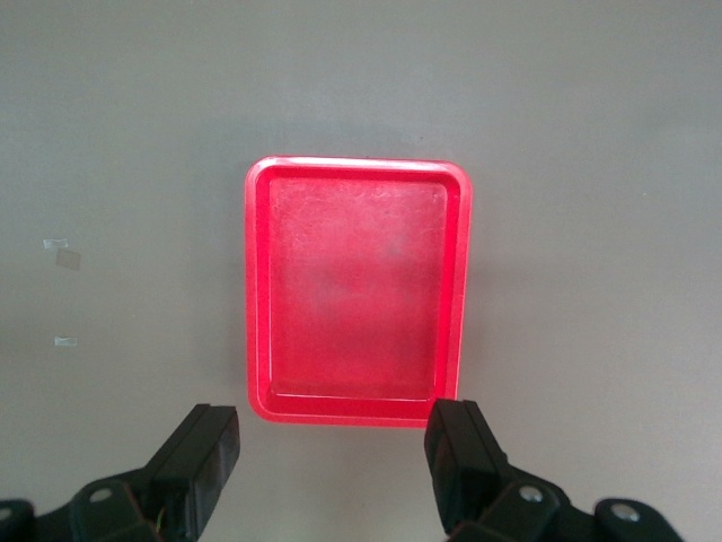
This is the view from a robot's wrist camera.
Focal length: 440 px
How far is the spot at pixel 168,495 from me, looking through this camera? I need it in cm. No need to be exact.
14 centimetres.
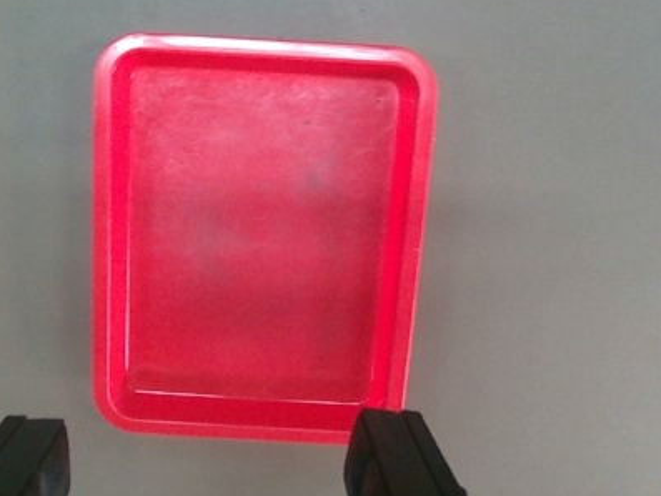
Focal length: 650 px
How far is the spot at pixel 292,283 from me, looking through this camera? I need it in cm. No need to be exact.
56 centimetres.
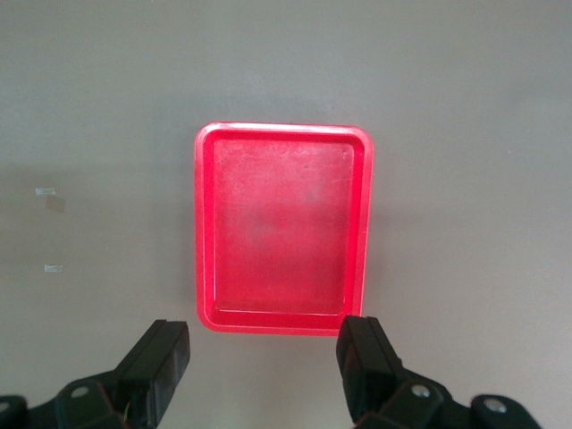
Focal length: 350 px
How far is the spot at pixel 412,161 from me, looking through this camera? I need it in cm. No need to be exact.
54 centimetres.
